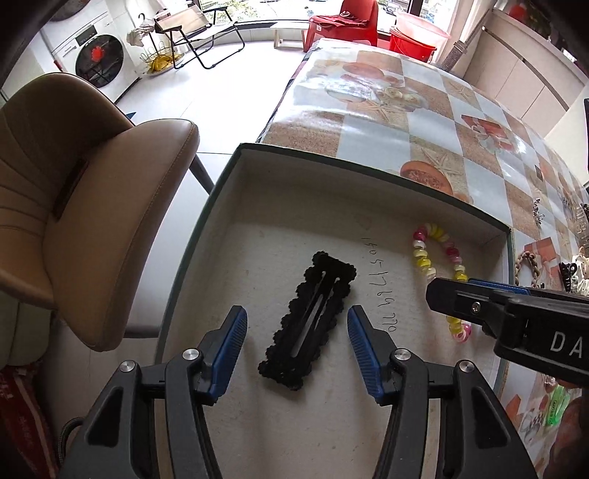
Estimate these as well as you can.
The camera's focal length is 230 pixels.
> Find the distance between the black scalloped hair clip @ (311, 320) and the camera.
4.9 inches
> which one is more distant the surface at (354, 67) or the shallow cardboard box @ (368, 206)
the surface at (354, 67)
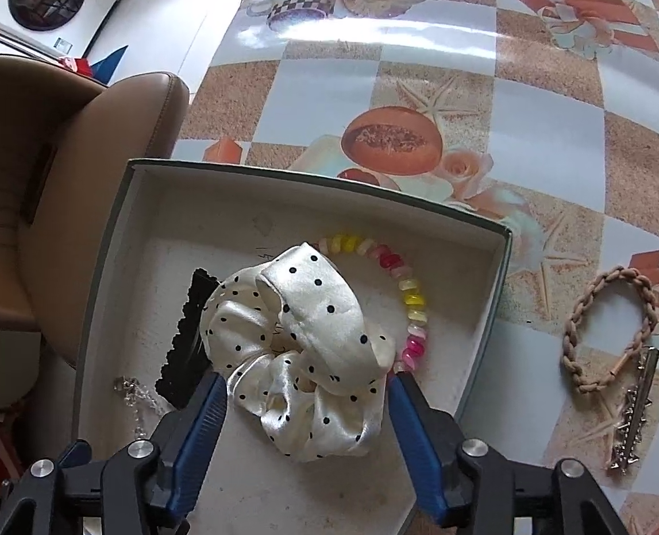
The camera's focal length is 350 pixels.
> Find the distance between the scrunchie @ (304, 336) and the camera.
4.3 inches
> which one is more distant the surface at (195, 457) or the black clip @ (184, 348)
the black clip @ (184, 348)
